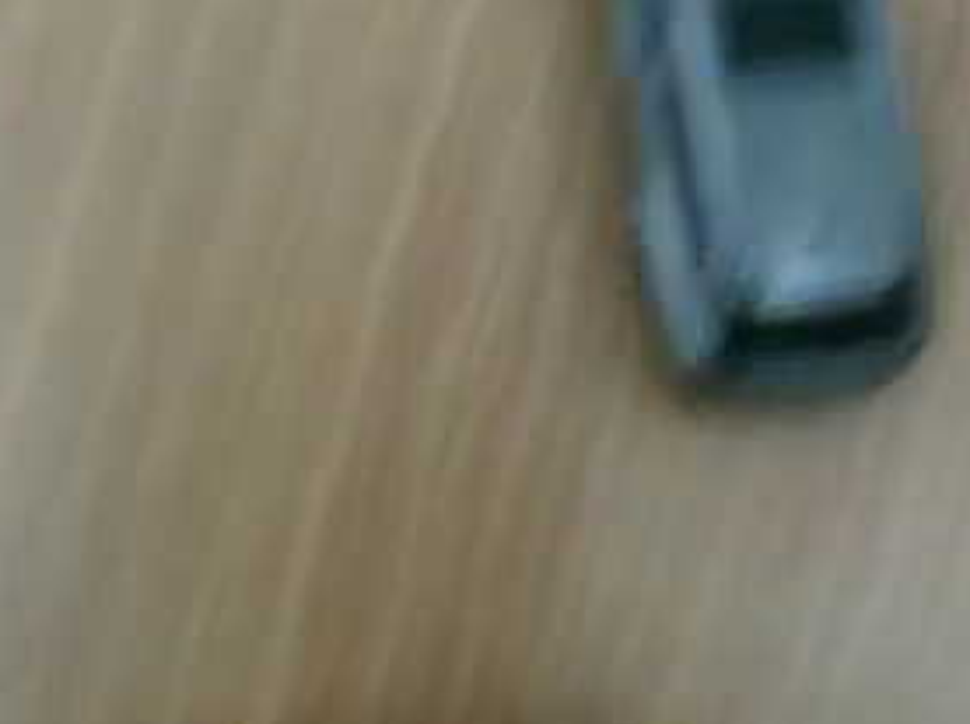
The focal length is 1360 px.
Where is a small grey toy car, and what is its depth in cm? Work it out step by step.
Location: (775, 148)
Edges: (621, 71), (887, 27)
Apparent span = √((887 - 621)² + (71 - 27)²) = 270 px
True span ≈ 2.5 cm
Distance = focal length · true span / apparent span = 1360 · 2.5 / 270 = 12.6 cm
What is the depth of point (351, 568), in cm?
13.6
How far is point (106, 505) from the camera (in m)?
0.13
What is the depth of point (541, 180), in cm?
14.0
